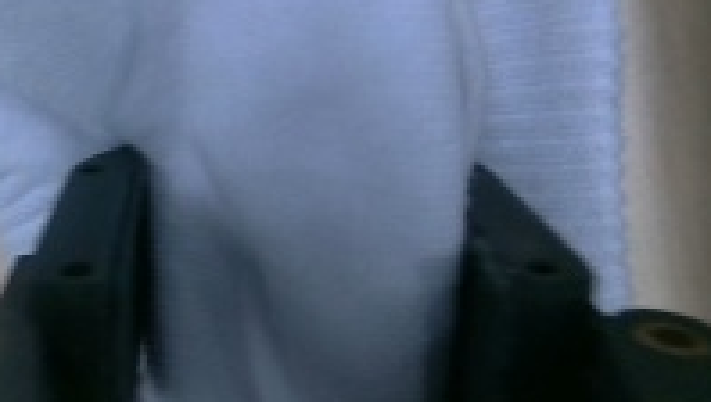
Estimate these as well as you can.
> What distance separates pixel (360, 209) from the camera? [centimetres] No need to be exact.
~9 centimetres
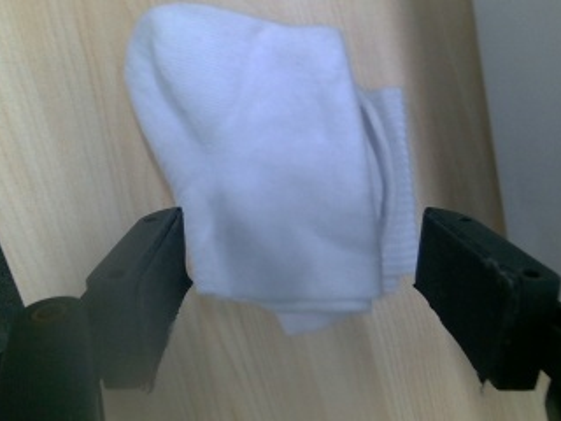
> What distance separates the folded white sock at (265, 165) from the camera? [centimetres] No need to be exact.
~13 centimetres
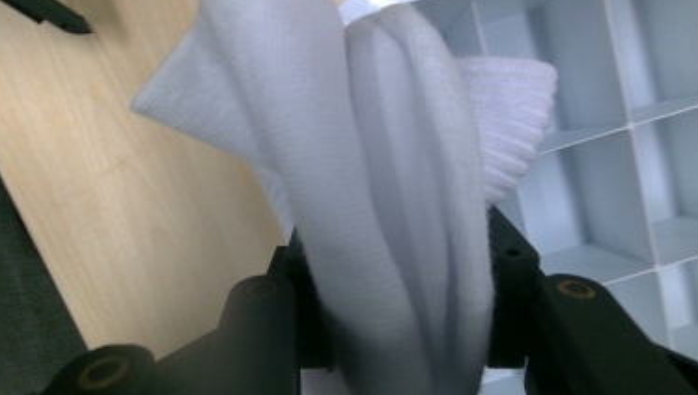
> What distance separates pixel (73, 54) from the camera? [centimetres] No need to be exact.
~23 centimetres
